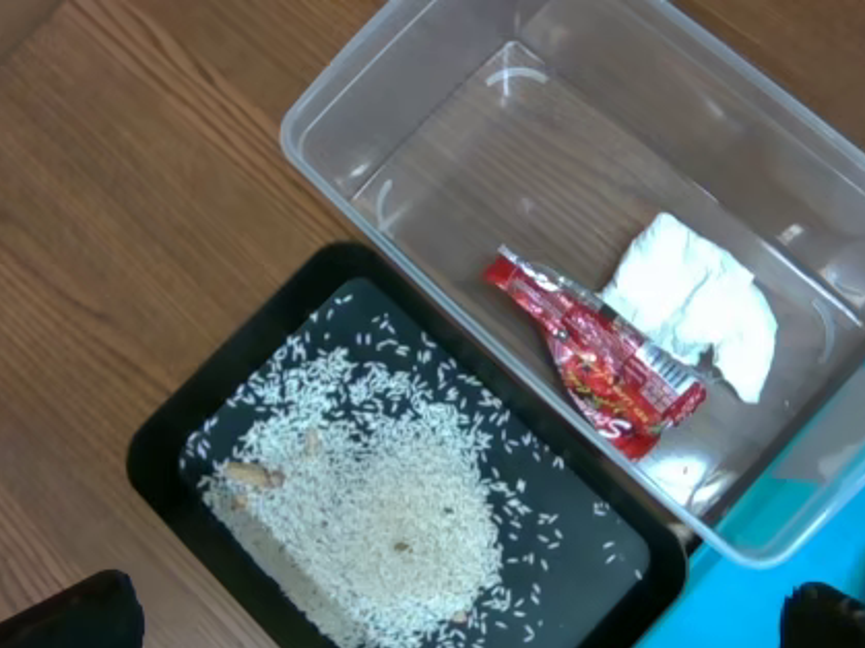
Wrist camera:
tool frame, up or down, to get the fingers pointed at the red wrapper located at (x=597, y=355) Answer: In the gripper's frame, pointing straight at the red wrapper located at (x=597, y=355) requires the gripper to move down.
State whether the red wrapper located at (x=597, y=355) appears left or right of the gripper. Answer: I'm going with right.
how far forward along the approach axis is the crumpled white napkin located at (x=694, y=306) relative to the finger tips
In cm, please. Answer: Approx. 27.7 centimeters.
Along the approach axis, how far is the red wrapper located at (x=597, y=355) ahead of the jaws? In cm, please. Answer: Roughly 26.5 centimeters.
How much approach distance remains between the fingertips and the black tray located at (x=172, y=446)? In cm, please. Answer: Roughly 27.6 centimeters ahead of the tips.
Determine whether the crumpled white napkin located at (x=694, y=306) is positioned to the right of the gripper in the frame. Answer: Yes
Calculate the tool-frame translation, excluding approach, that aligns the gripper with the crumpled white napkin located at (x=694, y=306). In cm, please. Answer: Move 12.6 centimeters to the right and 5.6 centimeters down.
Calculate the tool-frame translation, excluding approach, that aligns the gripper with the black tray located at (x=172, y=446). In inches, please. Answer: Aligning the claw with the black tray located at (x=172, y=446) in the gripper's frame takes 7.0 inches to the left and 5.8 inches down.
